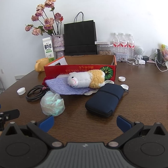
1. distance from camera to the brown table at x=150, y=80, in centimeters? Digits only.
37.9
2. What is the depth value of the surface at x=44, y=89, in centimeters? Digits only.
32.4
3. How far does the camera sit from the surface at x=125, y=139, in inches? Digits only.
2.2
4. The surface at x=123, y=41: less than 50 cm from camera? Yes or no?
No.
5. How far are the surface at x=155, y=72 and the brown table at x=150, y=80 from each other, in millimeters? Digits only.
161
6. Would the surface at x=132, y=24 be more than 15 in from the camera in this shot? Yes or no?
Yes.
